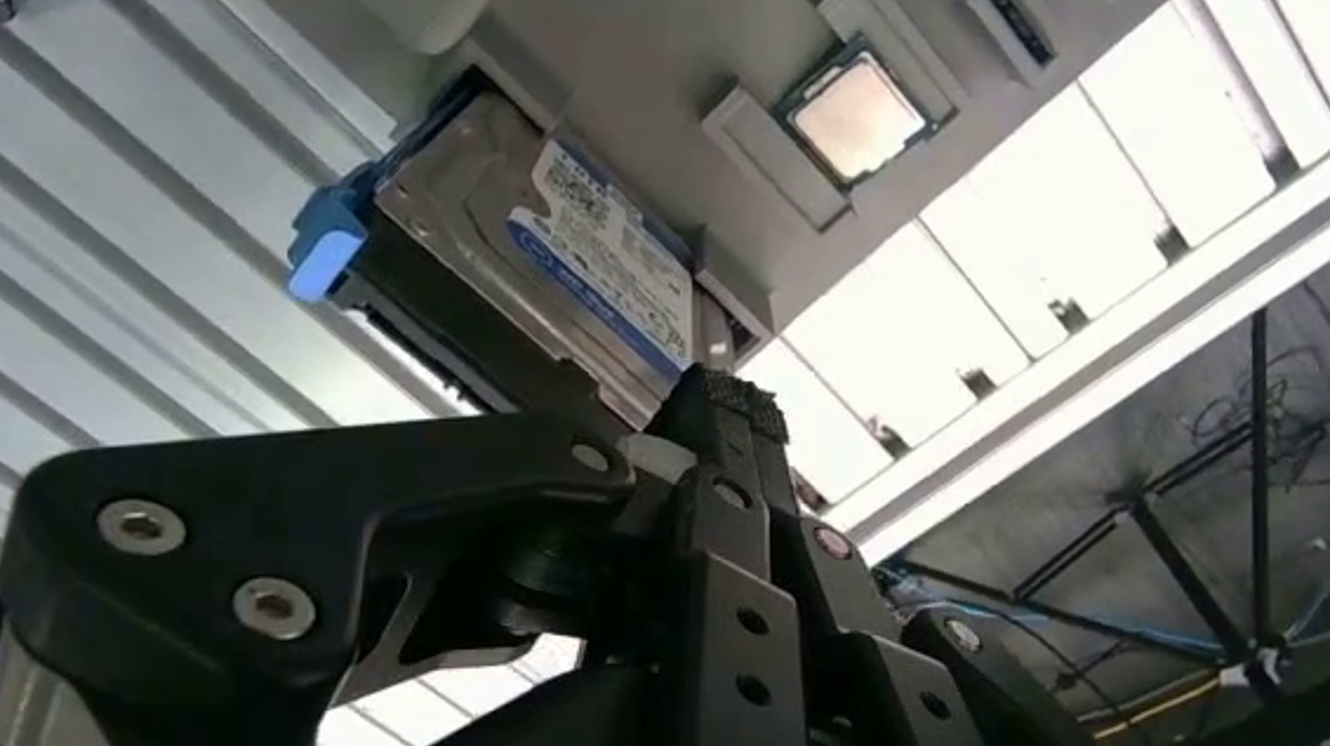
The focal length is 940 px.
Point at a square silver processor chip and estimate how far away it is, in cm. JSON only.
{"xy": [855, 118], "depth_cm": 28.9}
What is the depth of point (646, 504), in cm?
11.8
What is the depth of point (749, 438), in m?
0.148
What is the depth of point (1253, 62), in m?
0.294
